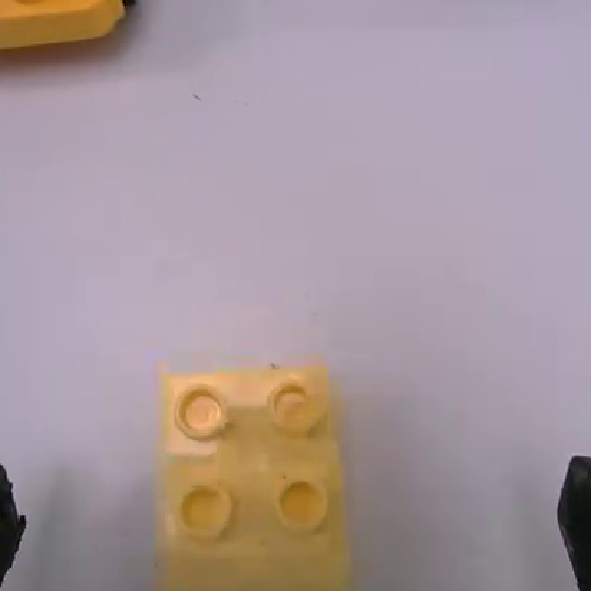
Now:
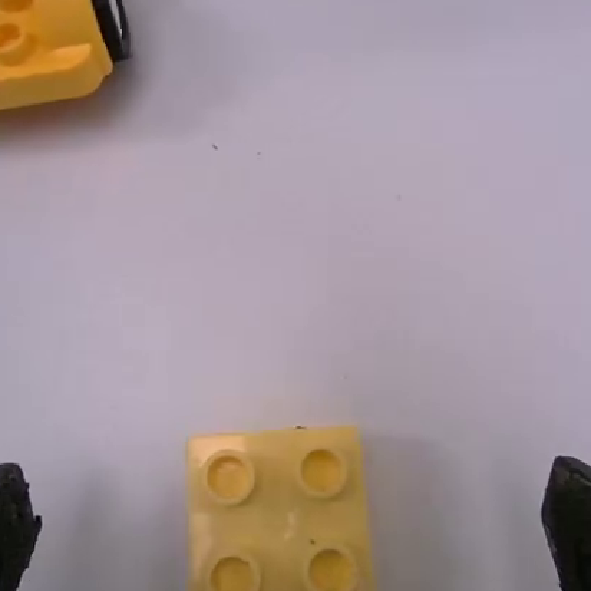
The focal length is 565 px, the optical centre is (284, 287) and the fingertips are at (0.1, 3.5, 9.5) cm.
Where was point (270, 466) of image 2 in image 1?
[242, 401]
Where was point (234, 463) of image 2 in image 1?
[206, 397]
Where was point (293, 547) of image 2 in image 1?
[264, 480]
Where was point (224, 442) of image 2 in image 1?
[197, 377]
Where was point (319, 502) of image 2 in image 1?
[290, 437]
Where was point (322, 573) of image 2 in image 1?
[292, 505]
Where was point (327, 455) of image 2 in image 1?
[299, 391]
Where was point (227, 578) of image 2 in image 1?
[197, 509]
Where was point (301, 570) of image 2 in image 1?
[272, 502]
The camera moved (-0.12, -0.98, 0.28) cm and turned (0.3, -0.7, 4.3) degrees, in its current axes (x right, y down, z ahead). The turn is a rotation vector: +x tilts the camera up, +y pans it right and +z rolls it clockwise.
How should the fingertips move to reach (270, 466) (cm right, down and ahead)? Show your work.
In image 1: (242, 401)
Lens distortion: small
Corrected for the turn = (242, 401) rotated by (-0.3, 0.7, -4.3) degrees = (258, 407)
Parallax in y = 407 - 466 = -59 px
Pixels from centre = 407 - 287 = 120 px
Depth = (focal length * move down - pixels from centre * move ahead) / parallax = (565 * (-0.98) - 120 * 0.28) / (-59) = (-553.7 - 33.6) / (-59) = -587.3 / (-59) = 10.0 cm
Right of the camera = (x - centre x) * depth / focal length = (270 - 284) * 10.0 / 565 = -0.2 cm
Down from the camera = (y - centre y) * depth / focal length = (466 - 287) * 10.0 / 565 = 3.2 cm
Offset = (right, down, depth) - fingertips = (-0.2, 3.2, 10.0) - (0.1, 3.5, 9.5) = (-0.3, -0.3, 0.5) cm
Between the fingers? maybe
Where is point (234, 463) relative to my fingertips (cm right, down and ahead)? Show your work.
In image 1: (206, 397)
Lens distortion: small
Corrected for the turn = (206, 397) rotated by (-0.3, 0.7, -4.3) degrees = (222, 405)
Parallax in y = 405 - 463 = -58 px
Pixels from centre = 405 - 287 = 118 px
Depth = (focal length * move down - pixels from centre * move ahead) / parallax = (565 * (-0.98) - 118 * 0.28) / (-58) = (-553.7 - 33.04) / (-58) = -586.74 / (-58) = 10.1 cm
Right of the camera = (x - centre x) * depth / focal length = (234 - 284) * 10.1 / 565 = -0.9 cm
Down from the camera = (y - centre y) * depth / focal length = (463 - 287) * 10.1 / 565 = 3.1 cm
Offset = (right, down, depth) - fingertips = (-0.9, 3.1, 10.1) - (0.1, 3.5, 9.5) = (-1.0, -0.4, 0.6) cm
Between the fingers? maybe
